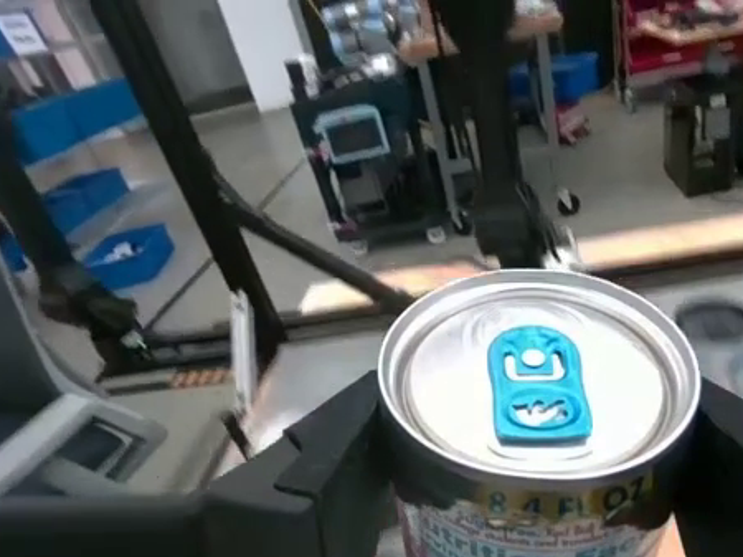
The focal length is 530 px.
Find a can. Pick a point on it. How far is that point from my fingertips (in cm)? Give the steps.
Where the fingertips would meet: at (500, 391), depth ~ 10.9 cm
Can: at (540, 377), depth ~ 9.1 cm
Ahead = object depth - fingertip depth = 9.1 - 10.9 = -1.8 cm
Right of the fingertips ~ 0.5 cm
Down from the fingertips ~ -0.5 cm
Total distance = sqrt(ahead**2 + right**2 + down**2) = sqrt((-1.8)**2 + 0.5**2 + (-0.5)**2) = 1.9 cm
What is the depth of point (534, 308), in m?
0.105
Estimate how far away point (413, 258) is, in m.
2.832
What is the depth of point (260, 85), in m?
5.201
